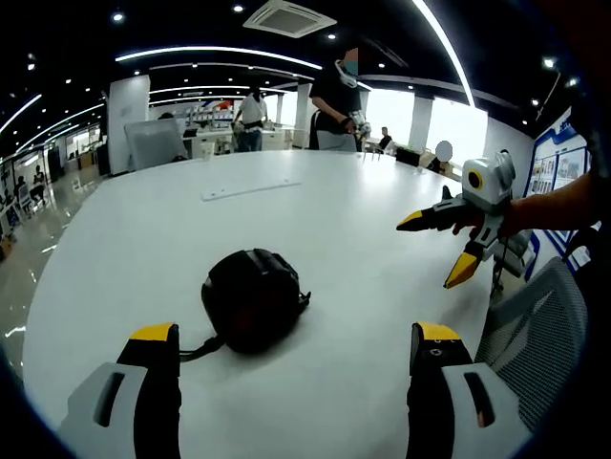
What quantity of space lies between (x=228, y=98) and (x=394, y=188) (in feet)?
21.721

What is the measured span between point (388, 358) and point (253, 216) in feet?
1.148

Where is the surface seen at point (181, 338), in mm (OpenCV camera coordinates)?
(-126, 112, 163)

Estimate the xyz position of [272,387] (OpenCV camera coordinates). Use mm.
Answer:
(-26, 140, 142)

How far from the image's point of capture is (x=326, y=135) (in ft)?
4.695

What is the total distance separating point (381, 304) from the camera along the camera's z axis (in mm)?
237

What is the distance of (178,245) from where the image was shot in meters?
0.299

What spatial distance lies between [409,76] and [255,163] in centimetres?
515.2

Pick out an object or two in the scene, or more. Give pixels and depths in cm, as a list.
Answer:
- tape measure (253,297): 14.1 cm

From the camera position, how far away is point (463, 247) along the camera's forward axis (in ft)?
1.271

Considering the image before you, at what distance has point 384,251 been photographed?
34.5 cm

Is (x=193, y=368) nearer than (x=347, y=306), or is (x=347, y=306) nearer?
(x=193, y=368)

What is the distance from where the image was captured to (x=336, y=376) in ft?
0.510

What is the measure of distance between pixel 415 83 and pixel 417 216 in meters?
5.666

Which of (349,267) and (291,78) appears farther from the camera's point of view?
(291,78)

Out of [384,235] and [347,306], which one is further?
[384,235]

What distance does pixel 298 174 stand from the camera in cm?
73.3

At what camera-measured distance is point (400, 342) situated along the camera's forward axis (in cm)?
18.6
